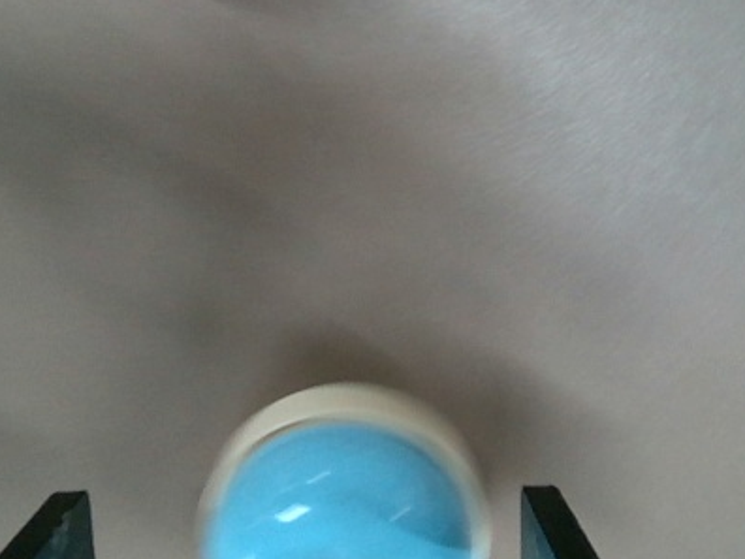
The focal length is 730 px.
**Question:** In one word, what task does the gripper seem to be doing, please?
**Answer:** Grasping

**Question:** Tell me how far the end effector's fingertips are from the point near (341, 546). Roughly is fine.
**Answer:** 3 cm

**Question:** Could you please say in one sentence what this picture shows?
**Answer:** A round, glossy blue object with a cream-coloured rim sits on a plain greyish-brown surface, with the dark tips of a gripper at the bottom edge.

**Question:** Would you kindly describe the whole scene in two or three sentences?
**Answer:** The view looks onto a plain, greyish-brown surface with soft shadows and a brighter sheen towards the upper right. At the bottom, a shiny blue round object with a pale rim is partly cut off by the edge of the photo. Two dark gripper tips appear on either side of it, and the image is slightly blurry.

